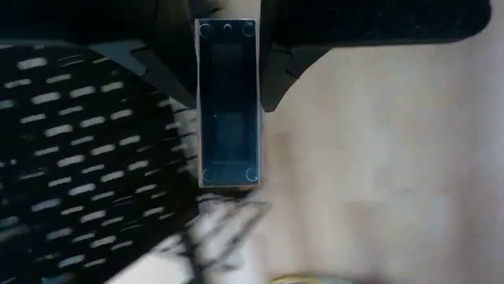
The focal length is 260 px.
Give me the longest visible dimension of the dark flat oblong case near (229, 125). 6 centimetres
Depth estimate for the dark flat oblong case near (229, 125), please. 10 centimetres
